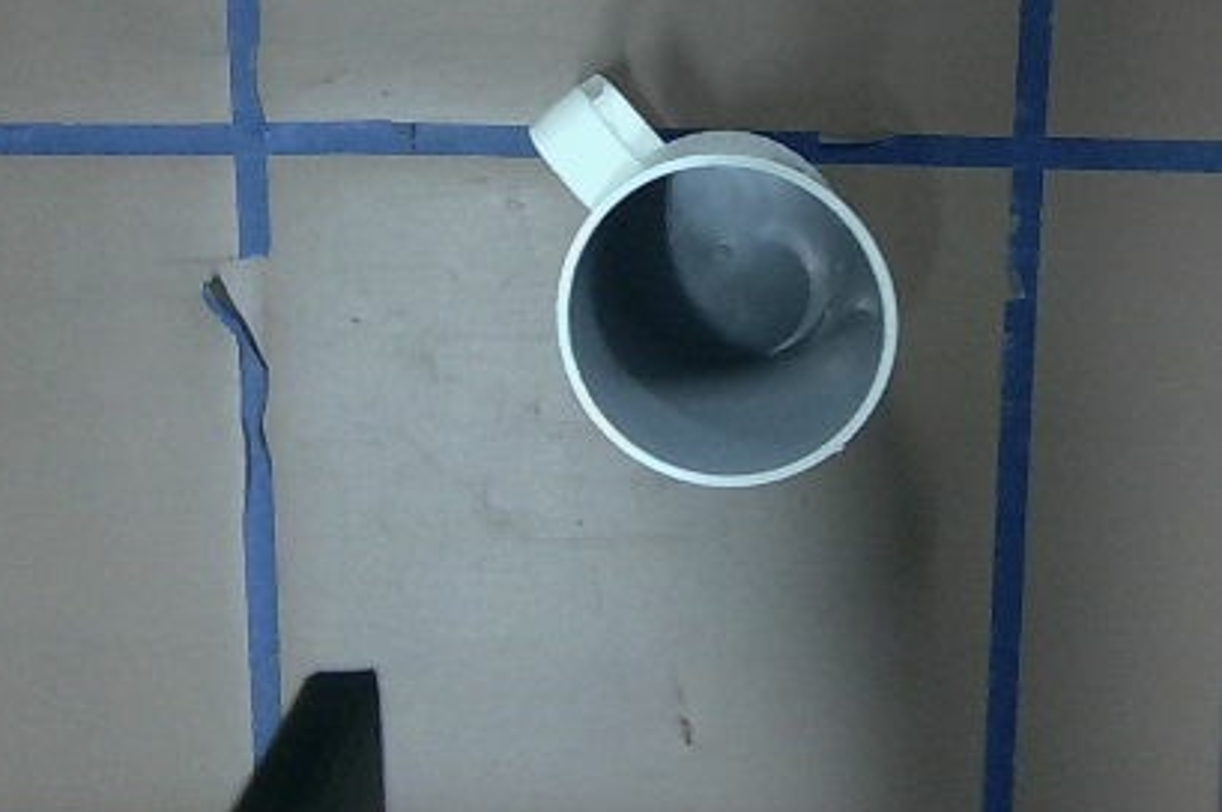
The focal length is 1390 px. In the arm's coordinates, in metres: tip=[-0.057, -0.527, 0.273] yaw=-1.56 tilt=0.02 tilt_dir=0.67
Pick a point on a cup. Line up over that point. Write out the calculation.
Cup: pixel (727, 300)
Where the gripper would land: (745, 308)
Offset right in the picture ≈ -0.005 m
Offset up in the picture ≈ 0.003 m
Picture right, in the arm's axes = (cos(yaw), sin(yaw)) = (cos(-1.56), sin(-1.56)) = (0.011, -1.000)
Picture up, in the arm's axes = (-sin(yaw), cos(yaw)) = (1.000, 0.011)
Move = offset right * picture right + offset up * picture up = -0.005 * (0.011, -1.000) + 0.003 * (1.000, 0.011) = (0.003, 0.005) m
Goal = tip + move = (-0.057, -0.527) + (0.003, 0.005) = (-0.054, -0.522) m
Distance to move = sqrt(0.003^2 + 0.005^2) = 0.006 m
Already lined up (within 0.02 m)? 0.006 < 0.02, so yes
